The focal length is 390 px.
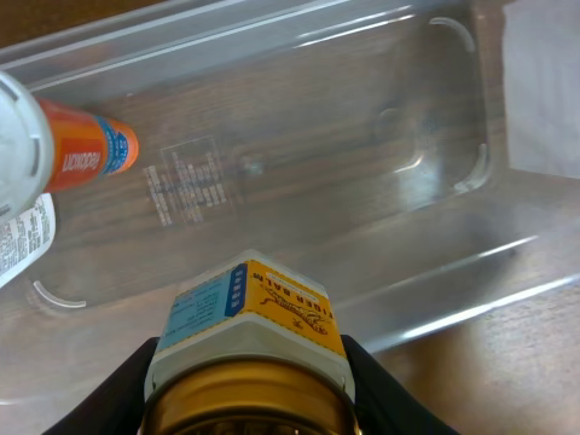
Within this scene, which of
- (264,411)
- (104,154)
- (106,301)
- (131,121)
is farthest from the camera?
(106,301)

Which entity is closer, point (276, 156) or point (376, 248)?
point (276, 156)

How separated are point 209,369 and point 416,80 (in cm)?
21.4

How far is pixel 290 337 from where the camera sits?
76 mm

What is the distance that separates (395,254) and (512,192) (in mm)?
86

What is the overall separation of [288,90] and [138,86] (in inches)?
3.22

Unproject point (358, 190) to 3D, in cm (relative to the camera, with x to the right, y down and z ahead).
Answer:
(4.1, -1.6, 24.3)

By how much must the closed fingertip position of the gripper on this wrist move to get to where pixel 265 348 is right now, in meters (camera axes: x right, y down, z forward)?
(0.005, -0.010, -0.022)

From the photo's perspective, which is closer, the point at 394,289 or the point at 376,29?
the point at 376,29

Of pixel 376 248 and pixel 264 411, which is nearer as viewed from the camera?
pixel 264 411

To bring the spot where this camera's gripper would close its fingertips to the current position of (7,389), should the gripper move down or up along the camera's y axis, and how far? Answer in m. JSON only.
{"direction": "down", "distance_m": 0.073}

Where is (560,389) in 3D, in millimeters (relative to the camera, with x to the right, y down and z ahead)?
(205, 132, 317)

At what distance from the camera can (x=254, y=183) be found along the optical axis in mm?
228

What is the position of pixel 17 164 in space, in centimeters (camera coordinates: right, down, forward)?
(-5.5, -1.1, 7.5)

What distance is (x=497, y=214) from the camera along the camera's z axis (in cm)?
26.6

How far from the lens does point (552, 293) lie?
29.2 centimetres

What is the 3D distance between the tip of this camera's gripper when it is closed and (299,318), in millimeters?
21

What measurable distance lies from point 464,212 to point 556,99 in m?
0.081

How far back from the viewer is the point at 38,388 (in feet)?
0.756

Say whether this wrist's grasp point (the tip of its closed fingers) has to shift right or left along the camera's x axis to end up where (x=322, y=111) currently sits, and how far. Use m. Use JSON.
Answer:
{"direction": "right", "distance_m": 0.028}

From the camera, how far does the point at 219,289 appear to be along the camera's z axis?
0.284ft

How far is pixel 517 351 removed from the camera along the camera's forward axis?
0.982 ft

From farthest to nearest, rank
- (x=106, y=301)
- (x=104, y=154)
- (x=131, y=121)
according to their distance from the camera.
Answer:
(x=106, y=301) → (x=131, y=121) → (x=104, y=154)

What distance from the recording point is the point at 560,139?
8.28 inches

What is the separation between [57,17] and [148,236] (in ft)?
0.404

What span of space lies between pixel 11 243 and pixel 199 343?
12.9 centimetres

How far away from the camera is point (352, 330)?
0.266 m
